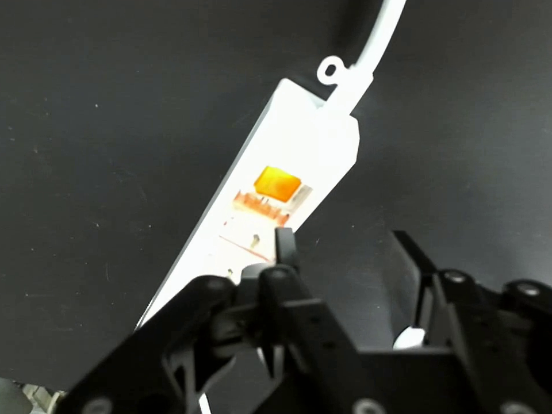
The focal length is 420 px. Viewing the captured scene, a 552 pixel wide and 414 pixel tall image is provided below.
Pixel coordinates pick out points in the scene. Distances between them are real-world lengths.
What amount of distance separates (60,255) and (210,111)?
218 millimetres

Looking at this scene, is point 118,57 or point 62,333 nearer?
point 118,57

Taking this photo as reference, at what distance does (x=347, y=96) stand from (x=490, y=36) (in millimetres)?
70

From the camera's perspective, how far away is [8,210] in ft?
1.113

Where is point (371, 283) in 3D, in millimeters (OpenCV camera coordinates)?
(73, 59, 323)

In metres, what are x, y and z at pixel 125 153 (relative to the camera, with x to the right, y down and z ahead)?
(-0.101, -0.036, 0.280)

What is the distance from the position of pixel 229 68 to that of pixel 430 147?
12.1 centimetres

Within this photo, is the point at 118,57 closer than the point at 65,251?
Yes

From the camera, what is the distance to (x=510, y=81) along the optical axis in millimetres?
210

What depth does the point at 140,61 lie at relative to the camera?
23.6cm

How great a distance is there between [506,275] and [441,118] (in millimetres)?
135

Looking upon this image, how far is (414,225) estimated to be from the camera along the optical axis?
0.916 feet

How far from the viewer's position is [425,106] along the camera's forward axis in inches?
8.87

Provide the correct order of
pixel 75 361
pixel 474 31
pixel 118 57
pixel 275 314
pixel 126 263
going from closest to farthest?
pixel 275 314, pixel 474 31, pixel 118 57, pixel 126 263, pixel 75 361

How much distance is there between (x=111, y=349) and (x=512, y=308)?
0.454 metres

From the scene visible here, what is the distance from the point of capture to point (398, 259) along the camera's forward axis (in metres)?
0.155

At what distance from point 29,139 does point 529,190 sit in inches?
12.64

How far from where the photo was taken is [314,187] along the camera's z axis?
233 mm

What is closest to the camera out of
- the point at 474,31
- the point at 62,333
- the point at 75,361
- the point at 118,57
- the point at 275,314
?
the point at 275,314

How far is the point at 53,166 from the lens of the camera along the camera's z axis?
0.299 m

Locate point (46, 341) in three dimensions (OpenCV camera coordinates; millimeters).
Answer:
(-268, 157, 486)

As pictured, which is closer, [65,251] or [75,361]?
[65,251]

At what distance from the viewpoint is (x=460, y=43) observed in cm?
20.3
